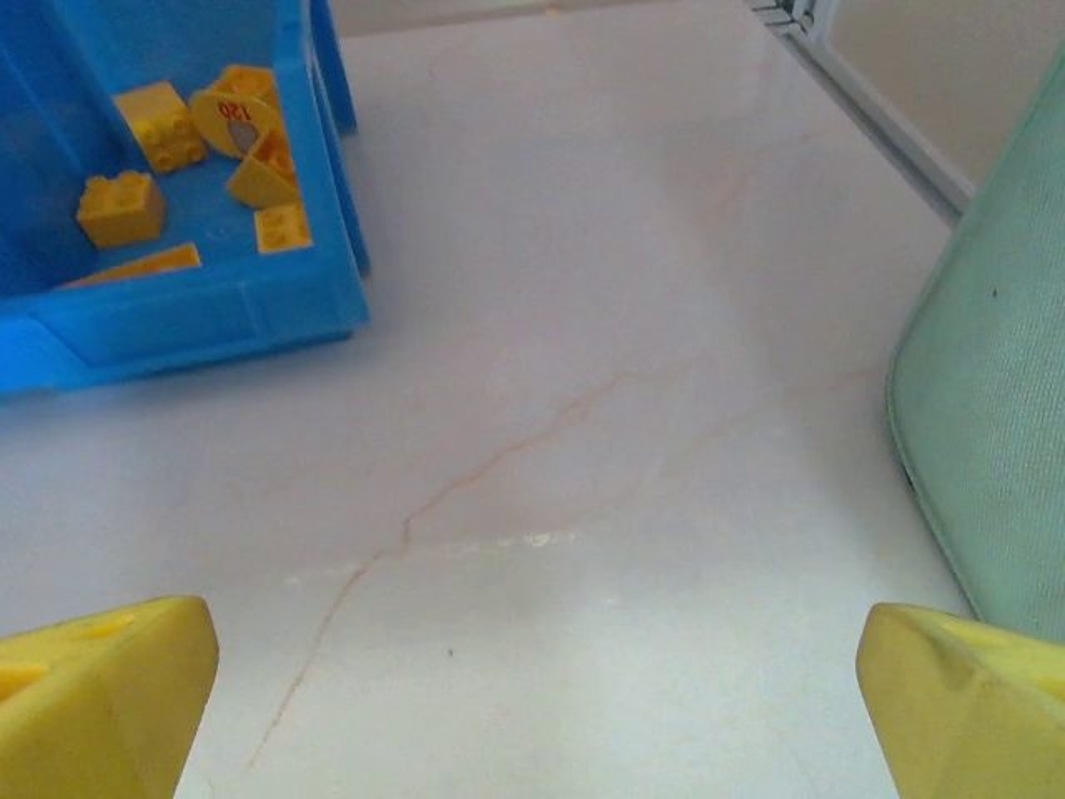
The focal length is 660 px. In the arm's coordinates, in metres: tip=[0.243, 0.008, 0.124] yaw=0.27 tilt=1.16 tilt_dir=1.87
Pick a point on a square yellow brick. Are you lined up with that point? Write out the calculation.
Square yellow brick: at (283, 228)
Where the gripper would land if lowered straight down: (553, 777)
Error right in the picture ~ -0.124 m
Error up in the picture ~ 0.220 m
Picture right, in the arm's axes = (cos(yaw), sin(yaw)) = (cos(0.27), sin(0.27)) = (0.964, 0.267)
Picture up, in the arm's axes = (-sin(yaw), cos(yaw)) = (-0.267, 0.964)
Move = error right * picture right + error up * picture up = -0.124 * (0.964, 0.267) + 0.220 * (-0.267, 0.964) = (-0.178, 0.179) m
New position = tip + move = (0.243, 0.008) + (-0.178, 0.179) = (0.065, 0.187) m
Length of the move = sqrt((-0.178)**2 + 0.179**2) = 0.252 m
Lined up (within 0.02 m)? 0.252 >= 0.02, so no
